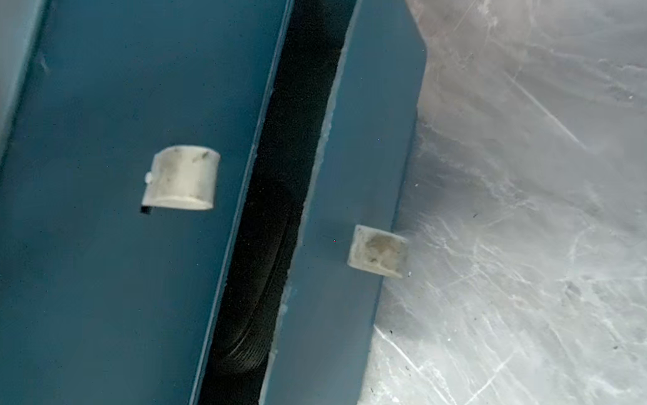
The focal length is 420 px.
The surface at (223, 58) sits 12.3 cm from the camera.
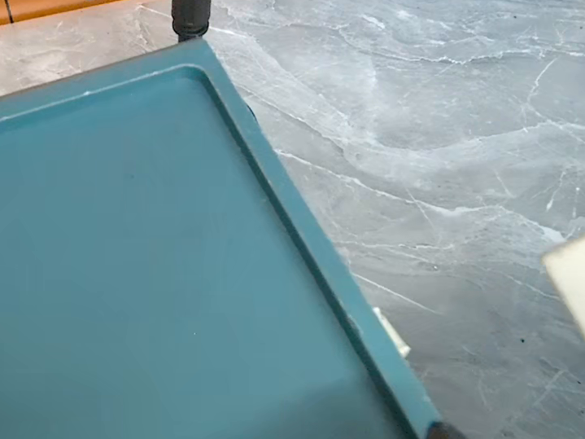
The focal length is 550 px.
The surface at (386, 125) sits 46.9 cm from the camera.
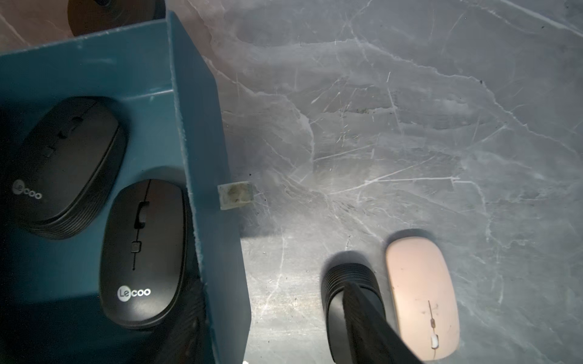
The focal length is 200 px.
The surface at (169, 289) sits 12.5 cm from the camera.
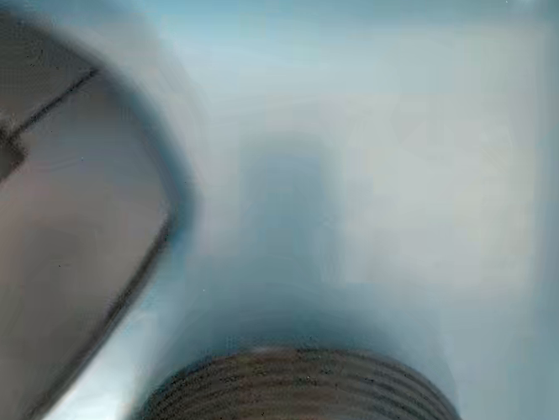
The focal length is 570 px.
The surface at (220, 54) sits 10.6 cm from the camera.
